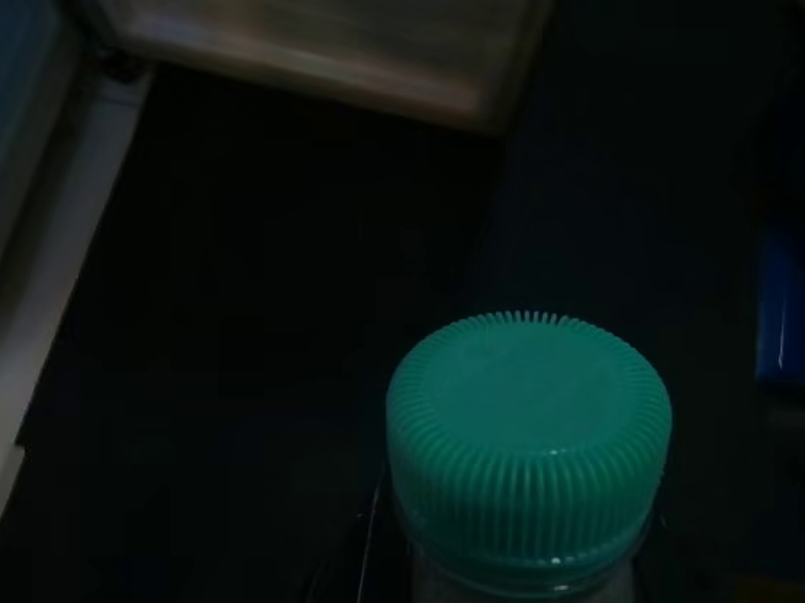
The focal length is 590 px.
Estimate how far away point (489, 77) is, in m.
0.515
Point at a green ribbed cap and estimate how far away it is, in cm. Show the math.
Pixel: (531, 419)
Edges: (389, 454), (665, 454)
Size in pixels = 665 - 389 = 276 px
Actual size ≈ 3.0 cm
Depth = focal length × actual size / size in pixels = 590 × 3.0 / 276 = 6.4 cm
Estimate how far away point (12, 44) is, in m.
0.500
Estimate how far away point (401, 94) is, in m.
0.544
